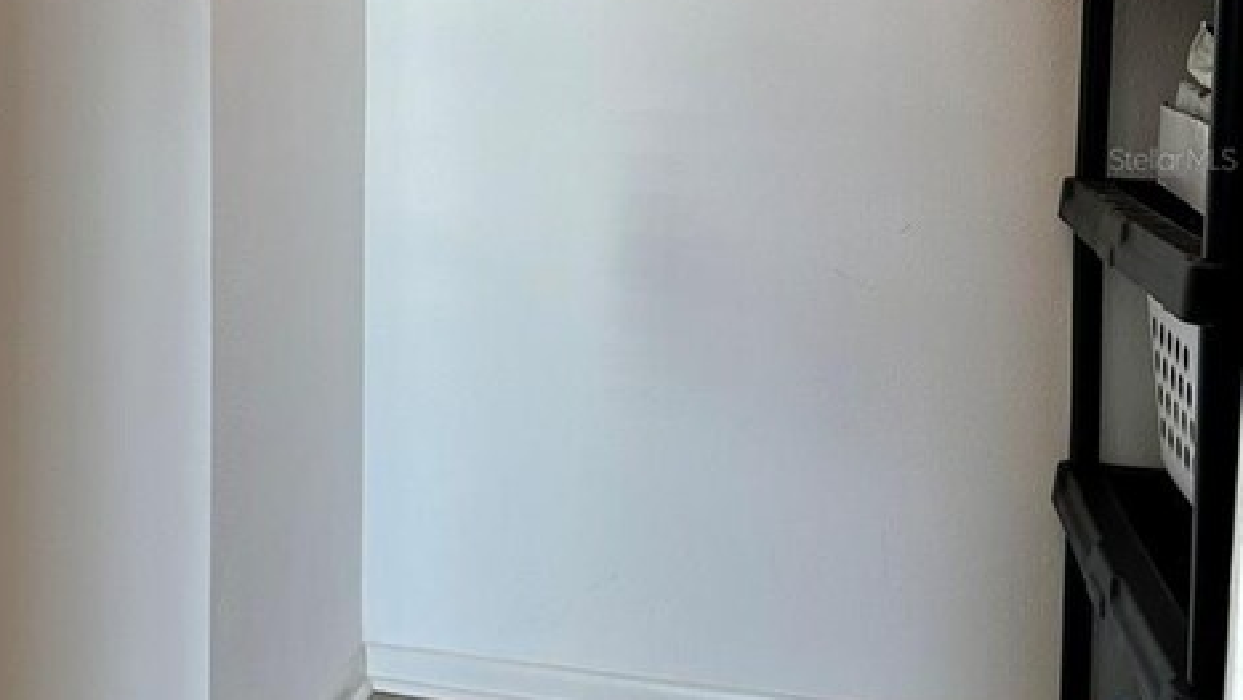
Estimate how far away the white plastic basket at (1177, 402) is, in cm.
200.4
